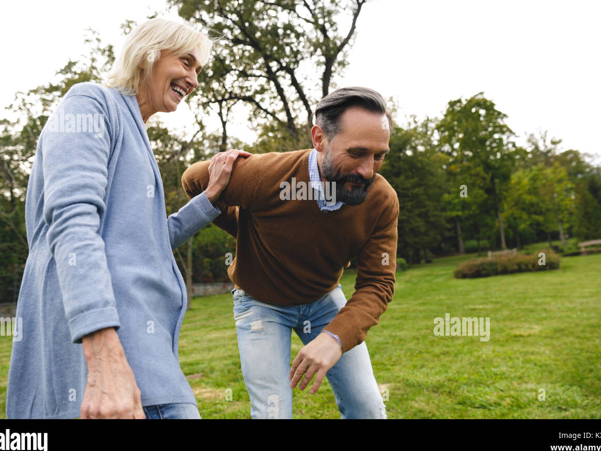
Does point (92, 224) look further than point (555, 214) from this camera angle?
No

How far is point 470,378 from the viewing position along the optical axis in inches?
258

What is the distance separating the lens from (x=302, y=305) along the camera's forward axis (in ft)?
9.60

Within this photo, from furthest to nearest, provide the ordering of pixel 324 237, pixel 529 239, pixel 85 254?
pixel 529 239, pixel 324 237, pixel 85 254

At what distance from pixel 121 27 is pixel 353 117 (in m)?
18.2

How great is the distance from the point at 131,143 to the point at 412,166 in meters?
36.0

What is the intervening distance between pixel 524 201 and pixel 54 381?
34.9m

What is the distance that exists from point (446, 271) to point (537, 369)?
21.4 m

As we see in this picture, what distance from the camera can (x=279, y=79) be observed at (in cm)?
1935

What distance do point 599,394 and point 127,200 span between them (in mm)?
6001

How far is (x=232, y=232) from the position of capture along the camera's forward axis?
3065 mm

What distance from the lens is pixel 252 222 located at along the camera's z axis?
2857 millimetres

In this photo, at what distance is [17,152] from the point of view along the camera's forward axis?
22378mm

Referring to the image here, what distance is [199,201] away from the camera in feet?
7.95

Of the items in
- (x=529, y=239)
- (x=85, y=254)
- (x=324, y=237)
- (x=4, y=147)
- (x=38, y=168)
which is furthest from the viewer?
(x=529, y=239)

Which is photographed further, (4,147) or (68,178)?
(4,147)

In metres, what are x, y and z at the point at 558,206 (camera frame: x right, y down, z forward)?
(20.47, -1.51, 37.45)

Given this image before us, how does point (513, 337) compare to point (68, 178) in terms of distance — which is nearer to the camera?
point (68, 178)

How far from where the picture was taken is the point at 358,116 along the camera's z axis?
249cm

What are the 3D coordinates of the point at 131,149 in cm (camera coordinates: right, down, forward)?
(-66, -30, 186)

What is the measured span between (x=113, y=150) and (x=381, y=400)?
1991 mm

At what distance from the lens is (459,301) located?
14842mm

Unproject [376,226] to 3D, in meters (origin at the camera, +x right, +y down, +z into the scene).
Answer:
(0.46, 0.00, 2.83)
